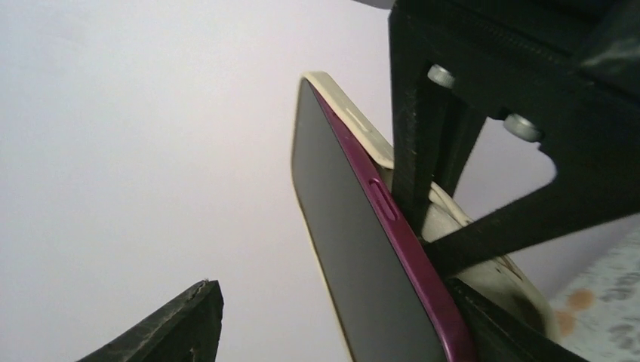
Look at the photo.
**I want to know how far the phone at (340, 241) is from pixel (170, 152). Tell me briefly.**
Straight line: 0.319 meters.

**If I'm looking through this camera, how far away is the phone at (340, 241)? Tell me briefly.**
I'd estimate 0.136 meters.

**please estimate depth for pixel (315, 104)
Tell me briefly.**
That's 0.138 meters.

